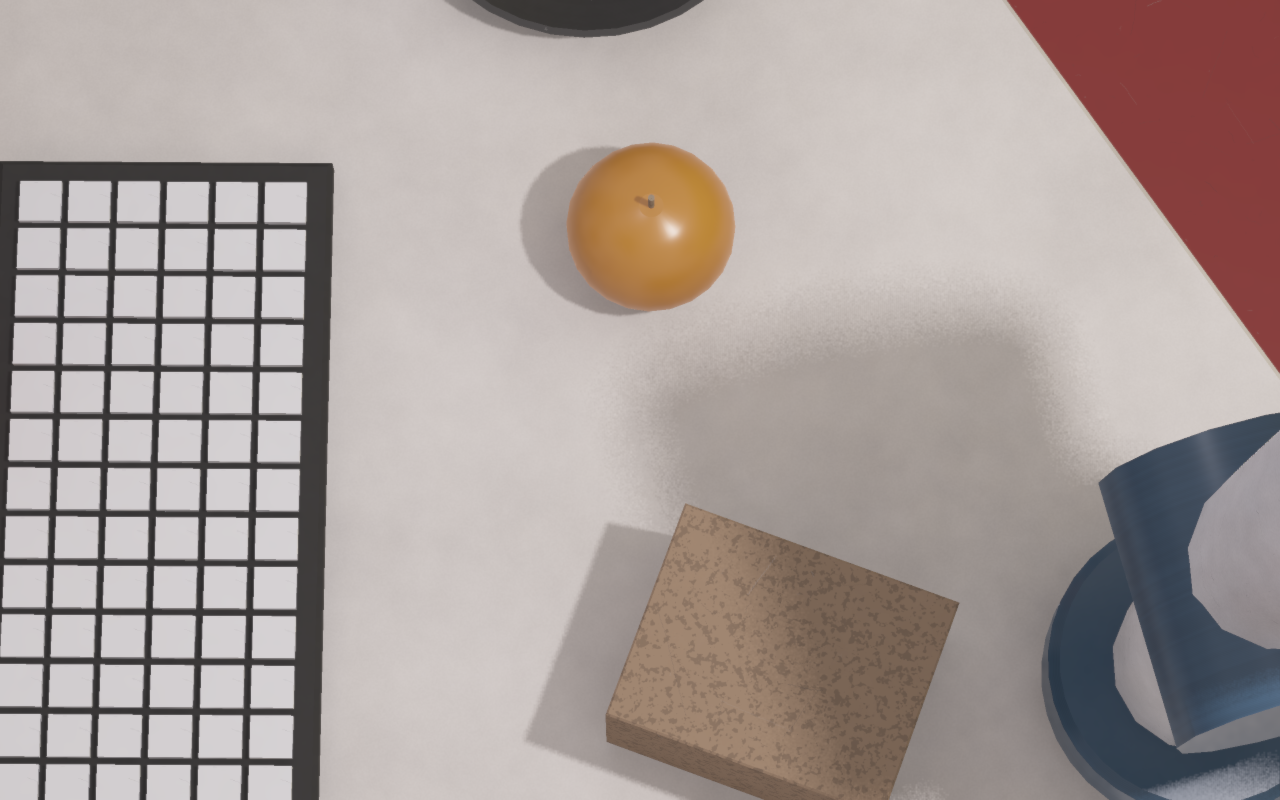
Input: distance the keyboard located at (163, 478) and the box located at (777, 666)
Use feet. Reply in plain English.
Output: About 0.8 feet apart.
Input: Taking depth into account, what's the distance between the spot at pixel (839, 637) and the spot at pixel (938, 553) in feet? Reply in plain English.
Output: Looks like 0.3 feet.
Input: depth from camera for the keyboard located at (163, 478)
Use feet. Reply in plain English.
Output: Somewhere near 5.3 feet.
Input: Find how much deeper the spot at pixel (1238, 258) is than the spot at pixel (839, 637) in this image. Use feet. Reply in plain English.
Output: Depth difference is 3.1 feet.
